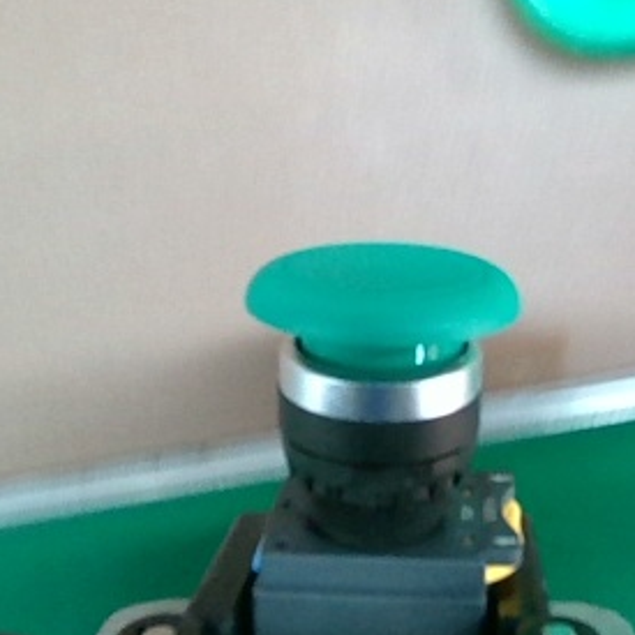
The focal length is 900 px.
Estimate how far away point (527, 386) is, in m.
0.278
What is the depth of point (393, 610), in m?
0.124
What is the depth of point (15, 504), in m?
0.208
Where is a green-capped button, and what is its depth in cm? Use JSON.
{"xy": [377, 310], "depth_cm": 12.3}
